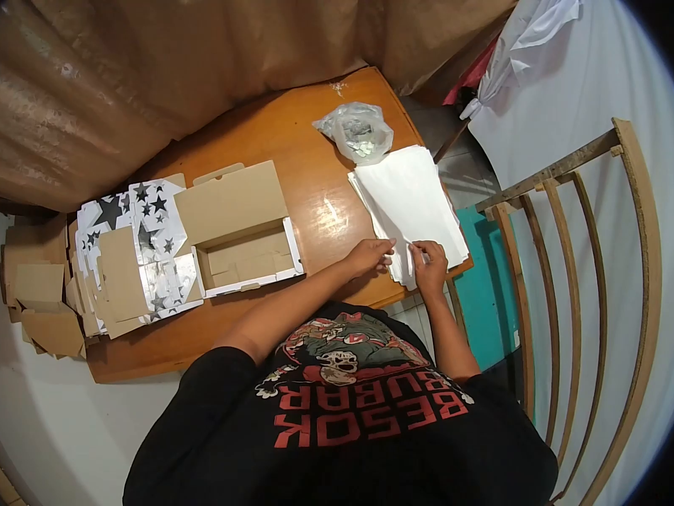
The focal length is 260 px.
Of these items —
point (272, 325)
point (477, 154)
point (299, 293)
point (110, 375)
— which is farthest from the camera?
point (477, 154)

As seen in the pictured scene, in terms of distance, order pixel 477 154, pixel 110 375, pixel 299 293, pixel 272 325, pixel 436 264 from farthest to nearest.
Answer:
1. pixel 477 154
2. pixel 110 375
3. pixel 436 264
4. pixel 299 293
5. pixel 272 325

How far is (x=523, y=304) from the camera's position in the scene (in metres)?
0.675

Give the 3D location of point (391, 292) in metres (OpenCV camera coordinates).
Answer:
(0.155, 0.111, 0.725)

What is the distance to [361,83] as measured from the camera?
76.1 cm

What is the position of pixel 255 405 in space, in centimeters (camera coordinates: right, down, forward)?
(-7.4, 14.6, 20.8)

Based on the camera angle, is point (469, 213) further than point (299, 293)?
Yes

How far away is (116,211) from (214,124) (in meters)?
0.457

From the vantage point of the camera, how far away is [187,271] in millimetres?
682

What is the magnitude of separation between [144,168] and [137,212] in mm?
223

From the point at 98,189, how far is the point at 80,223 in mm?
130

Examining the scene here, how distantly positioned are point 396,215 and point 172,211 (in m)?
0.672

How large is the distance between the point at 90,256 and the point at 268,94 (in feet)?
2.656

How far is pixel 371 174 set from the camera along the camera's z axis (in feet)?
2.293

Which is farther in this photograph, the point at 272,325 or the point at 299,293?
the point at 299,293

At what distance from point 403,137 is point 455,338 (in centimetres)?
60.7

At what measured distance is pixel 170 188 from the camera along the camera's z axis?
0.693 metres

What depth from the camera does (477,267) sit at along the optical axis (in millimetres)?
876

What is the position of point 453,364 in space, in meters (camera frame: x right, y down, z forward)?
(0.238, 0.219, 0.448)

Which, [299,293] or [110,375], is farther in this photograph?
[110,375]

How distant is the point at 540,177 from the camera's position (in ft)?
1.734

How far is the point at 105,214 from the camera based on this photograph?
560 mm

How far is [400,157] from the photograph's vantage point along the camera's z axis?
715mm
